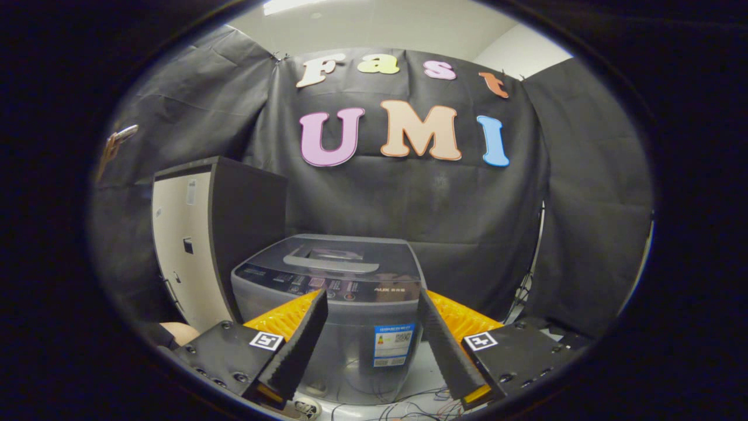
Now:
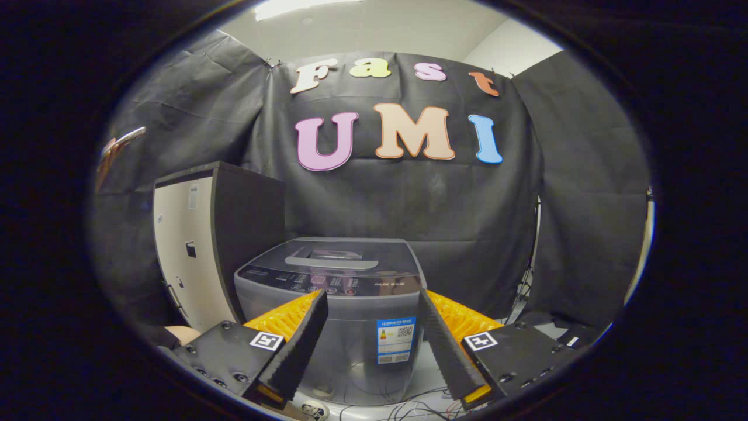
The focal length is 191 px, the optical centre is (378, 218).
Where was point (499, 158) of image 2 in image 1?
[506, 161]
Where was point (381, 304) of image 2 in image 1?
[380, 310]
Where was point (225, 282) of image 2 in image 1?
[221, 280]
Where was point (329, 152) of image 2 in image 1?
[334, 148]
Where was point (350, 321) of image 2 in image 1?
[349, 326]
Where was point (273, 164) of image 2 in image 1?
[276, 158]
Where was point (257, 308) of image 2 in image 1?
[254, 308]
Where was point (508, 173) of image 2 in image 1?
[514, 177]
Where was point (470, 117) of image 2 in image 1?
[478, 118]
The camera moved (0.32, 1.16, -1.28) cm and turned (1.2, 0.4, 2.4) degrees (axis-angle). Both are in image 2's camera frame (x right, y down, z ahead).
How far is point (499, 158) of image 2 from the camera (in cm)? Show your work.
Match in image 1: (506, 161)
Lens distortion: too large to triangulate
Depth ≈ 75.7 cm
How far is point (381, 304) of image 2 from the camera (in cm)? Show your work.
Match in image 1: (380, 310)
Lens distortion: too large to triangulate
Depth ≈ 25.2 cm
